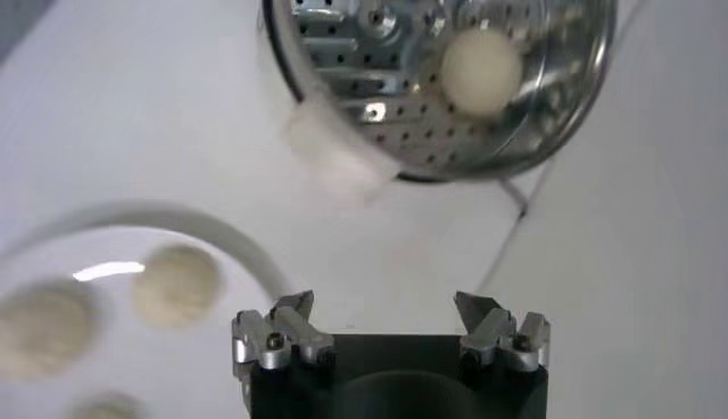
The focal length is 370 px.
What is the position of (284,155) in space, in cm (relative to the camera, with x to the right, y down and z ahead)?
(-9.7, -6.5, 43.5)

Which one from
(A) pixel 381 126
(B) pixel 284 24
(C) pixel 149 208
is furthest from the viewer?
(C) pixel 149 208

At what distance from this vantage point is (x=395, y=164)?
1.009 feet

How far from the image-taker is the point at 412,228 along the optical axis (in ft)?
1.61

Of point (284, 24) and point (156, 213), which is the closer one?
point (284, 24)

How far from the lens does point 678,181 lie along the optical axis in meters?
0.66

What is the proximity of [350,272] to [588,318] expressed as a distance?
411mm

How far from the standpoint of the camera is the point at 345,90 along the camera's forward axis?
0.31m

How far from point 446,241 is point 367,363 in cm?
37.6

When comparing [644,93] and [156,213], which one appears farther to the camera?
[644,93]

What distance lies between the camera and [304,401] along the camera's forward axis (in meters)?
0.13

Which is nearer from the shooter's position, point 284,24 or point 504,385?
point 504,385

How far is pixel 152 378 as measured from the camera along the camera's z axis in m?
0.39

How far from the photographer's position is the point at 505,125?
357 millimetres

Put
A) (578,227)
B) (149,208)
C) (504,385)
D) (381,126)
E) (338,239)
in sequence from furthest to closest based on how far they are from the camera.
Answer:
(578,227) → (338,239) → (149,208) → (381,126) → (504,385)

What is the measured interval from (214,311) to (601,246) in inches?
22.94

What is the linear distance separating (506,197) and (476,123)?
8.68 inches

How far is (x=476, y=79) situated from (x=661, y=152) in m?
0.52

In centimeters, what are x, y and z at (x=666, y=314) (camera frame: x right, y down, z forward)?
(52.8, 18.4, 65.5)

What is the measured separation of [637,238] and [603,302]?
127 millimetres

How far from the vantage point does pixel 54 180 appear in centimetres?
36.3

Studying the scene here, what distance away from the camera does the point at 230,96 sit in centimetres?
41.5

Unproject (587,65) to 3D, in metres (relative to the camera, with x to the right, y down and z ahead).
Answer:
(0.183, -0.122, 0.309)
